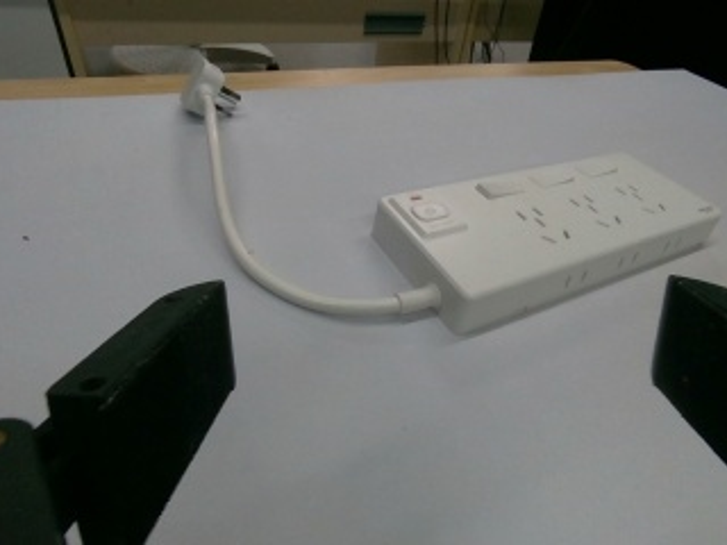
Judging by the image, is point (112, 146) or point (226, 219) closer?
point (226, 219)

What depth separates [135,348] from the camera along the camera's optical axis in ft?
0.243

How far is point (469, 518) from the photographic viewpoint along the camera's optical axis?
0.548 ft

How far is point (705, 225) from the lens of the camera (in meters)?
0.300

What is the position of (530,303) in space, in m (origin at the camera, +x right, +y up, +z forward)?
(0.085, -0.016, 0.246)

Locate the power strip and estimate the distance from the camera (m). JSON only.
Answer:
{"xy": [555, 228], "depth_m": 0.267}

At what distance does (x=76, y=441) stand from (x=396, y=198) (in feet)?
0.721

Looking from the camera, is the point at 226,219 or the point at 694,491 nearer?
the point at 694,491

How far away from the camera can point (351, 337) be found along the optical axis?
226 millimetres

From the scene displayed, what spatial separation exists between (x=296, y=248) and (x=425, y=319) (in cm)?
8.2

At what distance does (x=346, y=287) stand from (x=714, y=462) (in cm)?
17.7

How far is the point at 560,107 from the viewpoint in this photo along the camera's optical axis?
0.478m

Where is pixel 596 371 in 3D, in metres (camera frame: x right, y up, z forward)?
(0.108, -0.046, 0.223)

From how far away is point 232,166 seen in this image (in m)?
0.329

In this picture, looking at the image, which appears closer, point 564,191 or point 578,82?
point 564,191

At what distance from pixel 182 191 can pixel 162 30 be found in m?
1.251

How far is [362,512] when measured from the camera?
0.167m

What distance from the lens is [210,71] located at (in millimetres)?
353
